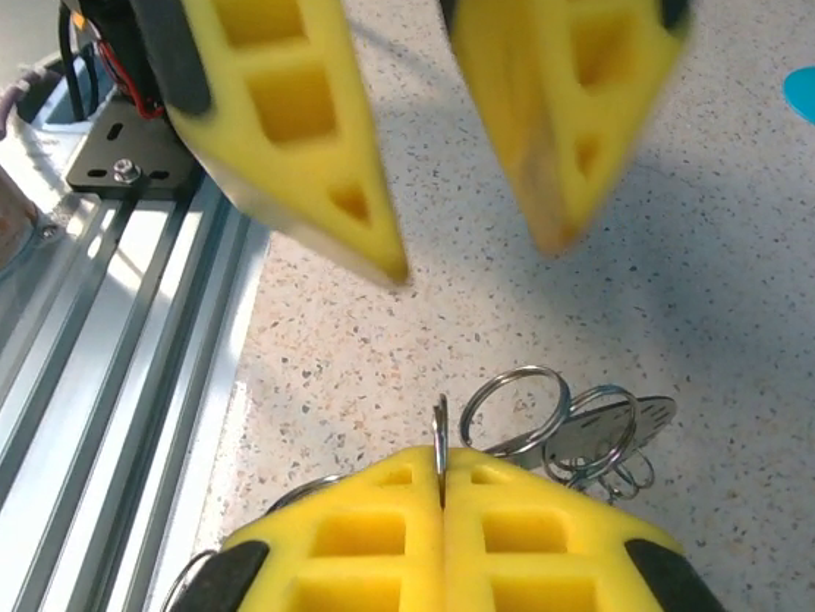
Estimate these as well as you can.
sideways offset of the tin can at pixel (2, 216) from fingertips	21.1 centimeters left.
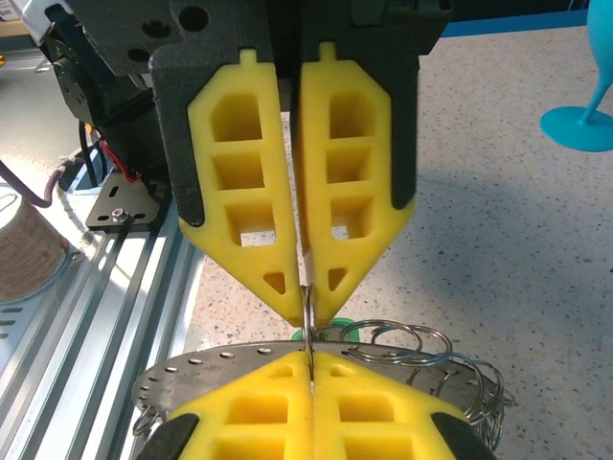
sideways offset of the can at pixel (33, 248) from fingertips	21.3 centimeters left.
